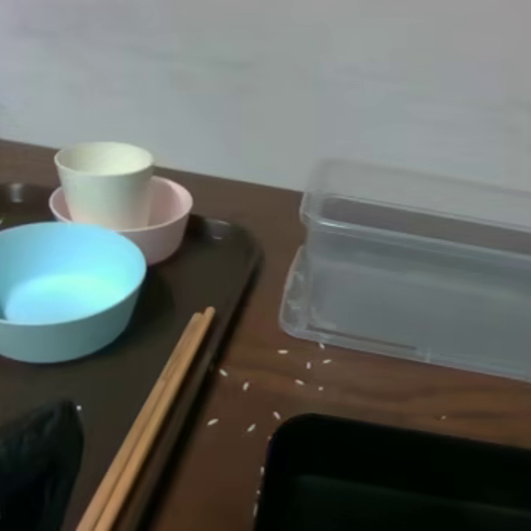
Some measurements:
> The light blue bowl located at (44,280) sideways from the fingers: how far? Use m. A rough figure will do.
About 0.20 meters to the left.
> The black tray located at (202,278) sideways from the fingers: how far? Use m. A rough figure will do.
About 0.09 meters to the left.
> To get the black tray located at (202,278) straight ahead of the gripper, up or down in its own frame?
Move the gripper down.
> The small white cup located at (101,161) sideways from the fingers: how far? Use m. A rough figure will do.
About 0.18 meters to the left.
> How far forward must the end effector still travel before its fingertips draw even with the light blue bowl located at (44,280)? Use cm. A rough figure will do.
25 centimeters from the fingertips.
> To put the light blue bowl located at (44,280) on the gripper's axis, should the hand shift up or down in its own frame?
It's down in the gripper's frame.
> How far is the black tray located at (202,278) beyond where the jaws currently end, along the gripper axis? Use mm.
303 millimeters ahead.
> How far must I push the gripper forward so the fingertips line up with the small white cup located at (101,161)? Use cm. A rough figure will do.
The small white cup located at (101,161): 33 centimeters.
